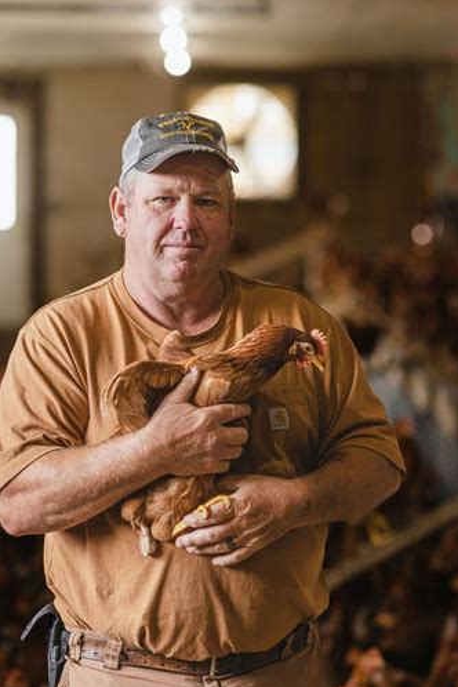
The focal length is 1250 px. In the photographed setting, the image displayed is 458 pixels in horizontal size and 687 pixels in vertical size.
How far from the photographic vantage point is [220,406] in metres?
1.76

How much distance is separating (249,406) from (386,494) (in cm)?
30

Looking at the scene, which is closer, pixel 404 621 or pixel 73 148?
pixel 404 621

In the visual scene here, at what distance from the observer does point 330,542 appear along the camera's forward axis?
17.4 ft

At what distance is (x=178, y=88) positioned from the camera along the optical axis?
508 inches

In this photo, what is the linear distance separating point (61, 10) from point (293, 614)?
6.95 meters

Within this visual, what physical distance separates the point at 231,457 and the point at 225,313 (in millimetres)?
281

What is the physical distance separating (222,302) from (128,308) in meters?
0.15

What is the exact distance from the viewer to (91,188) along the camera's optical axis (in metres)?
12.4

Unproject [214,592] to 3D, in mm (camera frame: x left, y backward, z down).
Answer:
(21, -1796, 358)

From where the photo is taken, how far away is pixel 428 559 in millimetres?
5134

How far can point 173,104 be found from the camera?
12.6 m

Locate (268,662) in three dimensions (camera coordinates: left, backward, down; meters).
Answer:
(-0.06, -1.88, 0.48)

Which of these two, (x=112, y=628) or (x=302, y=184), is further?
(x=302, y=184)

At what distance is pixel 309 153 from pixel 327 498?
1160cm

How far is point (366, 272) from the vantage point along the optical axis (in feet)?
27.4

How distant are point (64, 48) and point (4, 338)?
2.93 metres

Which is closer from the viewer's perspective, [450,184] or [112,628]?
[112,628]

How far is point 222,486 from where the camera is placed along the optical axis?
179cm

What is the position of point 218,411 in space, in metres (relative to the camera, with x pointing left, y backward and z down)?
(0.01, -1.75, 0.10)

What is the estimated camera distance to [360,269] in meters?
8.49

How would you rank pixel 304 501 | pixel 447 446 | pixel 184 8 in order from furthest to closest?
pixel 184 8 > pixel 447 446 > pixel 304 501

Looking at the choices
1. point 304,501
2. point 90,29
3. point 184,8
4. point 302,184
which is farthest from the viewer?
point 302,184
